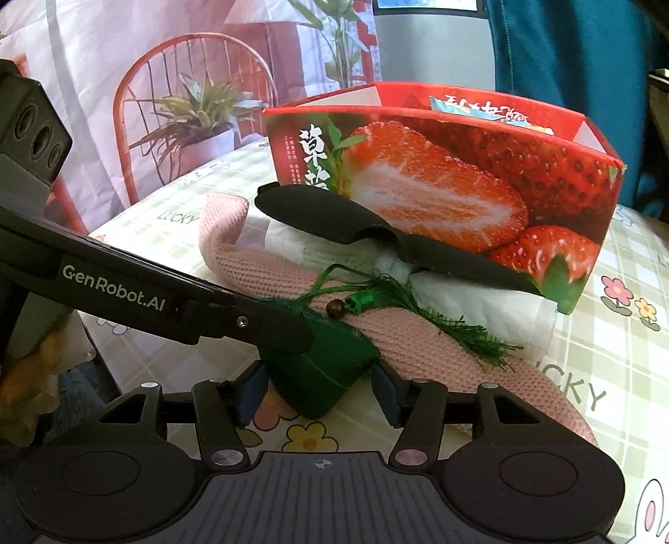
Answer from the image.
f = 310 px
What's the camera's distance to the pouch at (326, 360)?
approximately 0.150 m

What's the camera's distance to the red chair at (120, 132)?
approximately 0.439 m

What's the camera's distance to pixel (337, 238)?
approximately 0.194 m

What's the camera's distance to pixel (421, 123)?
approximately 0.180 m

